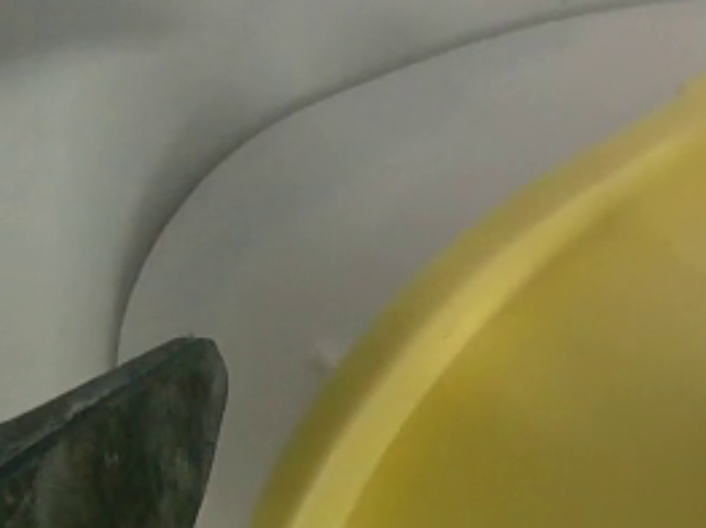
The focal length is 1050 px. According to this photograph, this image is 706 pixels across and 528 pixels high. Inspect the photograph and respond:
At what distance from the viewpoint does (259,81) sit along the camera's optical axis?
215mm

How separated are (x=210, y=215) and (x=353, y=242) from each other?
0.039 metres

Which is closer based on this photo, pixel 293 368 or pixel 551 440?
pixel 551 440

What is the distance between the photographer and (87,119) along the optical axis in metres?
0.194

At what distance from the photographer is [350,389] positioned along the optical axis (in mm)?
156

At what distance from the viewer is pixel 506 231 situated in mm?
162

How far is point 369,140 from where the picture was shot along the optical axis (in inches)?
8.11

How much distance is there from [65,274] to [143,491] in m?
0.107

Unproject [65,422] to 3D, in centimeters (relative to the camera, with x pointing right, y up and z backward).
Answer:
(-2.7, -1.5, -11.0)

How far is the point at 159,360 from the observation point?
0.426ft

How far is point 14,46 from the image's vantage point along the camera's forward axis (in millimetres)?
179

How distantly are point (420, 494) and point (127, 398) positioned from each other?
0.055 meters

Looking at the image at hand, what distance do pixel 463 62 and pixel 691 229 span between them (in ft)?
0.262

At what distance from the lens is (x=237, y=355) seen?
0.183 metres

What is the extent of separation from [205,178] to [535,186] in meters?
0.077

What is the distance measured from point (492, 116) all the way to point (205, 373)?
85mm

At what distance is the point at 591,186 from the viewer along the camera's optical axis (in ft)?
0.544

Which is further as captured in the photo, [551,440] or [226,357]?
[226,357]

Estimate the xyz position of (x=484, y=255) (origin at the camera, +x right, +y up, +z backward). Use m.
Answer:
(0.020, 0.001, -0.160)

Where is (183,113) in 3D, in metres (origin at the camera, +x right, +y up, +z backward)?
(-0.031, 0.029, -0.207)
